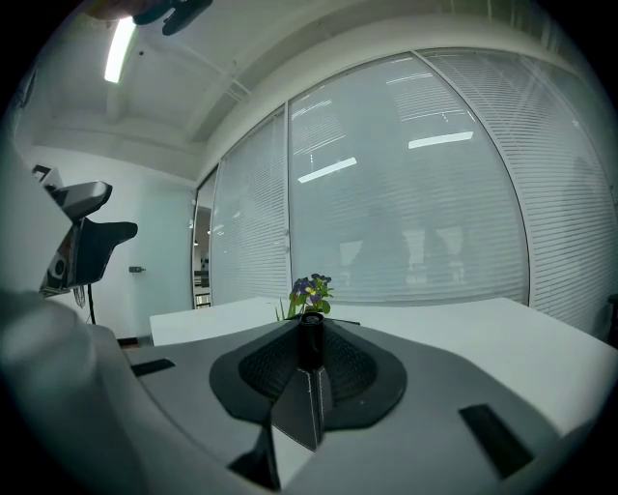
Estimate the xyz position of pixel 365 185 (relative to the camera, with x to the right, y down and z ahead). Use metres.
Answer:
(0.246, -0.283, 0.585)

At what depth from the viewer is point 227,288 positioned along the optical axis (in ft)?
3.704

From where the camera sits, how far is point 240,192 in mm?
1117

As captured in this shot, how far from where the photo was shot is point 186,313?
469 mm

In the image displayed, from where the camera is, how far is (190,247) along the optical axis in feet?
6.066

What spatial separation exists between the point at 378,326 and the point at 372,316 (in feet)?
0.264

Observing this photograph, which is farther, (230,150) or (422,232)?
(230,150)

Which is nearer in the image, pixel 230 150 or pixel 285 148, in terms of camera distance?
pixel 285 148

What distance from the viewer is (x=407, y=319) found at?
35.9 centimetres

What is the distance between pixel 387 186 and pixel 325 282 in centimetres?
47.4

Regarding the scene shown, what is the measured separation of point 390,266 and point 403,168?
1.338ft

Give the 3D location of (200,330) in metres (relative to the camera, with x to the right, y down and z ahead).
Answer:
(-0.320, 0.236, 0.336)

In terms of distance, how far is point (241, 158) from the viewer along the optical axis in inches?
46.93

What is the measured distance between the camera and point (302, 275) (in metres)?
0.733

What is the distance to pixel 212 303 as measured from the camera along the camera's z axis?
1.291m

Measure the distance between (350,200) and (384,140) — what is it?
13.31 inches

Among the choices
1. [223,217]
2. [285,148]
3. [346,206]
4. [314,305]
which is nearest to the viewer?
[314,305]

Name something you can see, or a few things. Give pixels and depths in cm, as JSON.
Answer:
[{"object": "black pen", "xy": [310, 340], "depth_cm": 9.7}]
